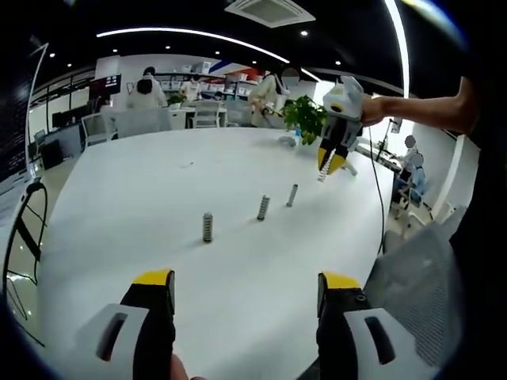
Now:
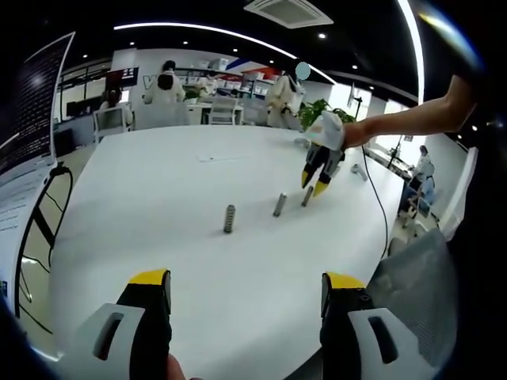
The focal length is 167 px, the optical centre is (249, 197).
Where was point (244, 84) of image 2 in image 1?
[227, 86]
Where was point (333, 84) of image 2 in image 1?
[316, 81]
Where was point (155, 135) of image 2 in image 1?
[138, 143]
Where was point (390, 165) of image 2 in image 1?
[378, 158]
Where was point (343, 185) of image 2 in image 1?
[330, 182]
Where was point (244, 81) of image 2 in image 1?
[227, 83]
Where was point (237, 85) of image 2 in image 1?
[220, 88]
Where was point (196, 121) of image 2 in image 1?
[180, 126]
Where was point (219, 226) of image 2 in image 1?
[199, 235]
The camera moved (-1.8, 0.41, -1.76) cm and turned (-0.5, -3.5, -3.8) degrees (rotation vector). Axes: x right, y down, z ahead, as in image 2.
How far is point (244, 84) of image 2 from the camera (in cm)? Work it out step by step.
In image 1: (227, 86)
Lens distortion: too large to triangulate
Estimated depth ≈ 358.7 cm
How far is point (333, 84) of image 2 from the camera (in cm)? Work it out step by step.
In image 1: (316, 81)
Lens distortion: too large to triangulate
Estimated depth ≈ 460.4 cm
